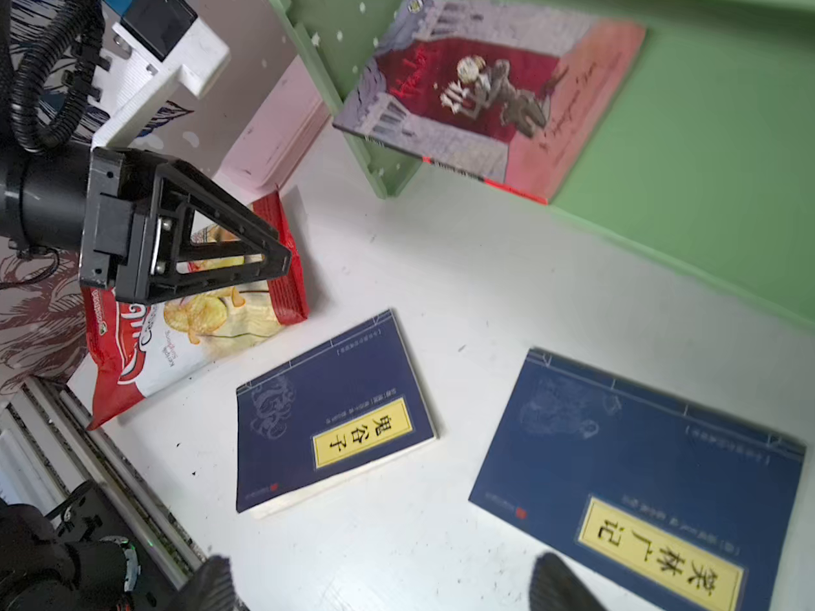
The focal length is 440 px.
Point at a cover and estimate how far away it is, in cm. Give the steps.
Location: (490, 81)
Opposite edges: (456, 170), (515, 4)
Span in pixels = √((515 - 456)² + (170 - 4)²) = 176 px
True span ≈ 13.3 cm
Depth = focal length × true span / span in pixels = 440 × 13.3 / 176 = 33.2 cm
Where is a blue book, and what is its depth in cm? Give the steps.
Location: (650, 484)
Opposite edges: (612, 580), (686, 401)
Span in pixels = √((686 - 612)² + (580 - 401)²) = 194 px
True span ≈ 13.0 cm
Depth = focal length × true span / span in pixels = 440 × 13.0 / 194 = 29.5 cm
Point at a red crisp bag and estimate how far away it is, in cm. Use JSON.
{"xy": [150, 344], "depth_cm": 47.1}
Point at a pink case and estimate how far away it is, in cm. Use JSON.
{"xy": [279, 134], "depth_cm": 55.3}
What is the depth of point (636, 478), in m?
0.313
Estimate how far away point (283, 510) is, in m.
0.409
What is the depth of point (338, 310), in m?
0.466
